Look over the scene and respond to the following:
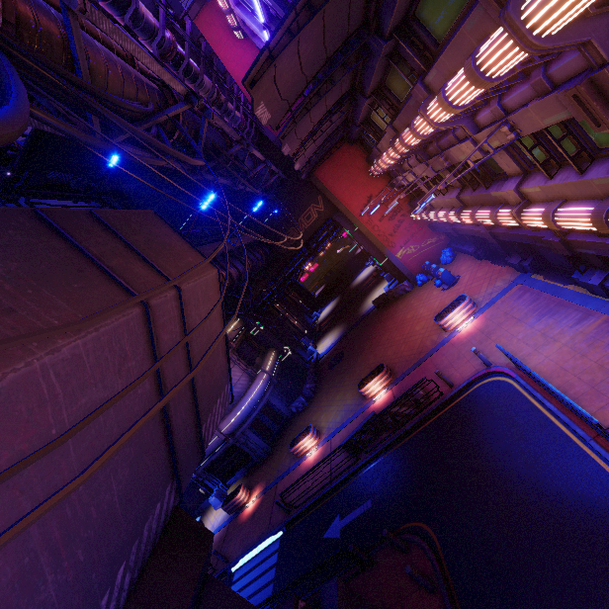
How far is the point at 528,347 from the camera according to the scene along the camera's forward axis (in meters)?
12.7

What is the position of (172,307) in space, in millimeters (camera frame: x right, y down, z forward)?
(-3056, 83, 7309)

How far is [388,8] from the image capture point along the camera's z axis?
856 centimetres

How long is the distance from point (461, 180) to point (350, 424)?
1446 cm

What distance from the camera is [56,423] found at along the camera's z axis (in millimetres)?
4170

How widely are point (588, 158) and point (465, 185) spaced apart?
7.68m

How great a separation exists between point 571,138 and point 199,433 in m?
12.2

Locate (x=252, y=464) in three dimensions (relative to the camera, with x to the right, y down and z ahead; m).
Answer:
(-4.25, 13.09, 25.85)

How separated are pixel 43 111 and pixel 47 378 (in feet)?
10.2

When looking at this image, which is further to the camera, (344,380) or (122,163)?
(344,380)

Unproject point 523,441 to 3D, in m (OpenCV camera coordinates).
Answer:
(7.15, 4.47, 10.35)

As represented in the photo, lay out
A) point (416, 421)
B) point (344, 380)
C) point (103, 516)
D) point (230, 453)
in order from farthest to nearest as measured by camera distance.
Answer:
point (230, 453)
point (344, 380)
point (416, 421)
point (103, 516)

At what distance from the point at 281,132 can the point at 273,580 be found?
63.7 ft

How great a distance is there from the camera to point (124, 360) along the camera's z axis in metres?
5.56

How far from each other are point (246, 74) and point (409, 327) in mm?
18683

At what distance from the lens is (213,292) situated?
9883 millimetres

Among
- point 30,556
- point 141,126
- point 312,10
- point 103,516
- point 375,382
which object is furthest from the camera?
point 375,382

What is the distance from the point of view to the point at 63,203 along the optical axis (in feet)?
105

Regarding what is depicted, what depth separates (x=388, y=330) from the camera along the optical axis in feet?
80.5

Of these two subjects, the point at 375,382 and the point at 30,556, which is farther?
the point at 375,382

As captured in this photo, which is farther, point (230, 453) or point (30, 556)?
point (230, 453)

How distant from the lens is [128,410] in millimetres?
5650

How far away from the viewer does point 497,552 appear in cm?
869
